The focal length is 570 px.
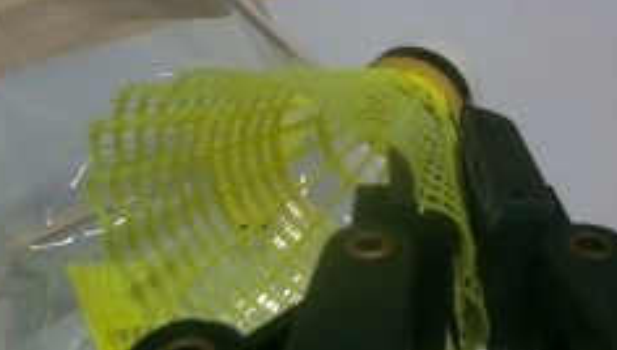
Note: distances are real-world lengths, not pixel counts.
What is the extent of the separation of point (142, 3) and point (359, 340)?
25.5 cm

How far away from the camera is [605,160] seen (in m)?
0.405

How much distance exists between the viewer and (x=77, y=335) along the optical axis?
347mm

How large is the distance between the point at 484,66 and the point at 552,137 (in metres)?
0.079

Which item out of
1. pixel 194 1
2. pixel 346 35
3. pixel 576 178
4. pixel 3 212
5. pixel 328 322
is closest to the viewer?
pixel 328 322

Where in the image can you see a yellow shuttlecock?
[270, 199]

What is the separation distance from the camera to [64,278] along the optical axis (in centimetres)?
35.5

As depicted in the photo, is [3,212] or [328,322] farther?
[3,212]

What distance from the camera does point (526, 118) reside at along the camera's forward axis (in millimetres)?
419

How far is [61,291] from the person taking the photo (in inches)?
13.92

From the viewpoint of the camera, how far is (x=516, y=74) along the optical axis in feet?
1.437

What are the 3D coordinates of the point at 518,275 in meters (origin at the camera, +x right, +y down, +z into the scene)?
(0.029, 0.014, 0.076)

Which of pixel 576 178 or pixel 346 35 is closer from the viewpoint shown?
pixel 576 178

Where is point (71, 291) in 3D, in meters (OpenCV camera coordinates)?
(-0.132, 0.065, 0.353)

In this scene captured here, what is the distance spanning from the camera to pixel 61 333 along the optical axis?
0.348 metres

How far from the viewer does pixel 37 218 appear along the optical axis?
1.164ft

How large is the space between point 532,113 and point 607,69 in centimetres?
9.1
